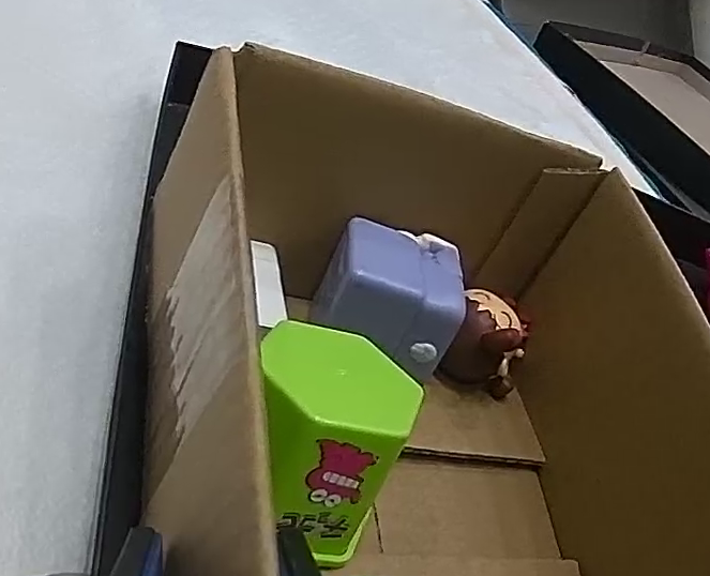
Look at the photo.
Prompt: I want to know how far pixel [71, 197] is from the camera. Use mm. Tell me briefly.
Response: About 305 mm from the camera.

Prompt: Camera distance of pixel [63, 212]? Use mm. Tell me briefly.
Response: Maybe 298 mm.

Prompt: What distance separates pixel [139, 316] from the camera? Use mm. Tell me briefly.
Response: About 239 mm from the camera.

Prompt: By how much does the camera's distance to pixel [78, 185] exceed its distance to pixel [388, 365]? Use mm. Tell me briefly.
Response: Pixel [78, 185] sits 88 mm further back.

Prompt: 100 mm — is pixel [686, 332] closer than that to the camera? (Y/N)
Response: N.

